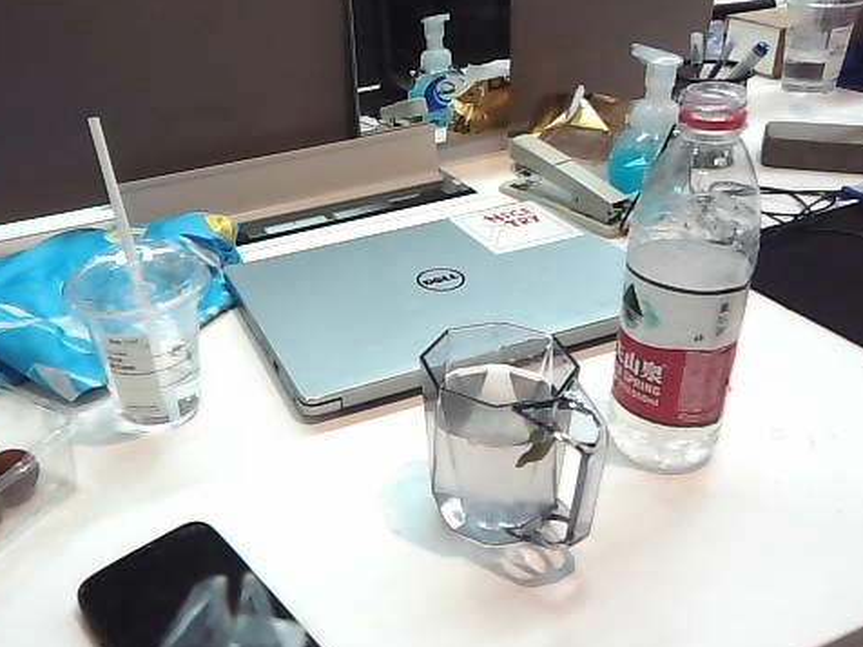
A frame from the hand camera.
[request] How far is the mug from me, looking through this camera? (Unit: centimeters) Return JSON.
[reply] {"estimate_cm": 41.0}
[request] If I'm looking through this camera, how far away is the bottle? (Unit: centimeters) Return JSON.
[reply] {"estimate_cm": 44.2}
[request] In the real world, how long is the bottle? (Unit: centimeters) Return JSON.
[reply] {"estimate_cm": 22.5}
